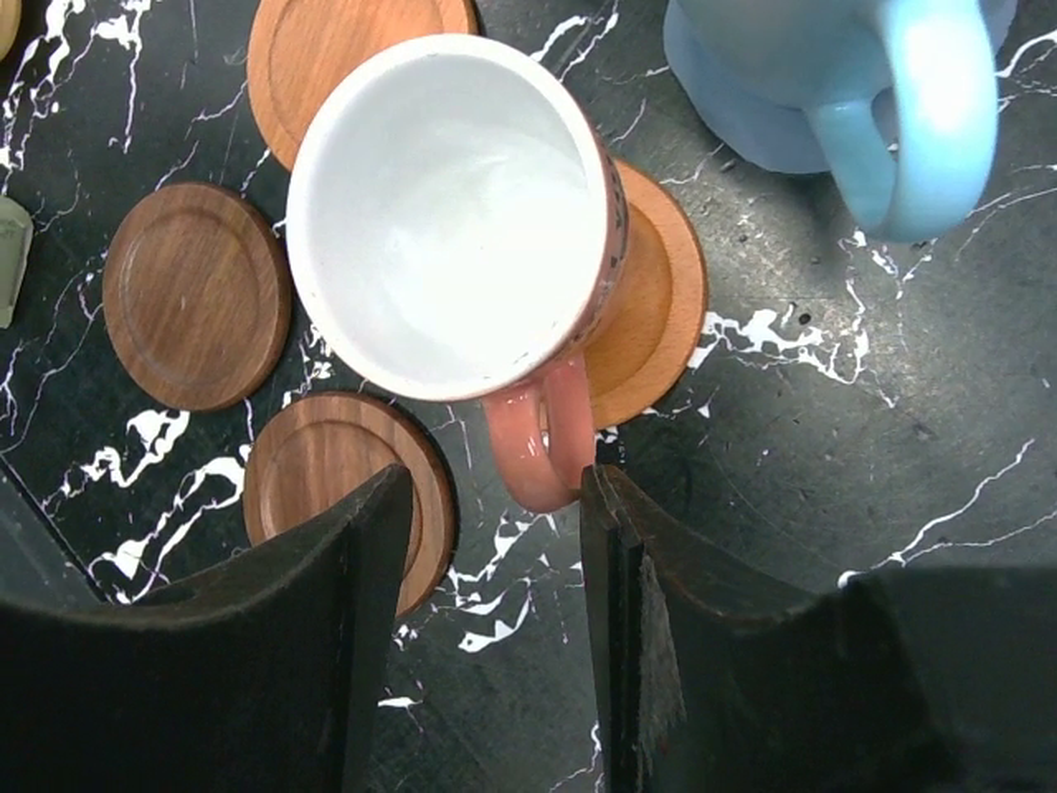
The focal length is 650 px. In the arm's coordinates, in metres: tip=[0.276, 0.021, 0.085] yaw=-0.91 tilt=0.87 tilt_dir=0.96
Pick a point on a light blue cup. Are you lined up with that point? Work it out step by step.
Light blue cup: at (790, 78)
Where the gripper would land if it went straight down: (494, 475)
Gap right in the image ~ 0.063 m
Gap up in the image ~ 0.088 m
Image right, in the arm's axes = (cos(yaw), sin(yaw)) = (cos(-0.91), sin(-0.91)) = (0.614, -0.790)
Image up, in the arm's axes = (-sin(yaw), cos(yaw)) = (0.790, 0.614)
Move = gap right * image right + gap up * image up = 0.063 * (0.614, -0.790) + 0.088 * (0.790, 0.614) = (0.108, 0.004) m
Goal = tip + move = (0.276, 0.021) + (0.108, 0.004) = (0.384, 0.025) m
Distance to move = sqrt(0.108**2 + 0.004**2) = 0.108 m
Lined up (within 0.02 m)? 0.108 >= 0.02, so no
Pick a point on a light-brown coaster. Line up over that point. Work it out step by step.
Light-brown coaster: at (306, 42)
Where the gripper would land if it went straight down: (494, 475)
Gap right in the image ~ -0.094 m
Gap up in the image ~ 0.139 m
Image right, in the arm's axes = (cos(yaw), sin(yaw)) = (cos(-0.91), sin(-0.91)) = (0.614, -0.790)
Image up, in the arm's axes = (-sin(yaw), cos(yaw)) = (0.790, 0.614)
Move = gap right * image right + gap up * image up = -0.094 * (0.614, -0.790) + 0.139 * (0.790, 0.614) = (0.052, 0.160) m
Goal = tip + move = (0.276, 0.021) + (0.052, 0.160) = (0.328, 0.181) m
Distance to move = sqrt(0.052**2 + 0.160**2) = 0.168 m
Lined up already (within 0.02 m)? 0.168 >= 0.02, so no
